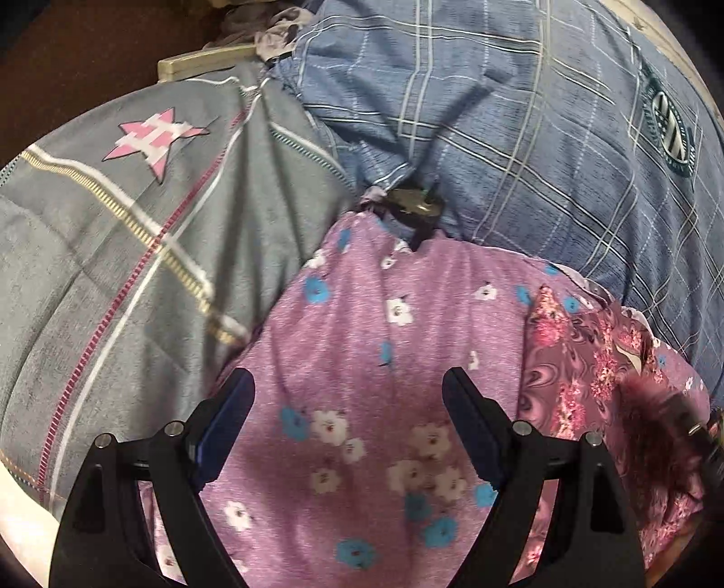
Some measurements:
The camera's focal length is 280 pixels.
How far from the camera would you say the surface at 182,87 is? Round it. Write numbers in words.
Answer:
Twenty-one centimetres
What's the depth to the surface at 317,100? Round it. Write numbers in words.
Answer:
Twenty-six centimetres
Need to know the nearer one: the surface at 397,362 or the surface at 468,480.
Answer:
The surface at 468,480
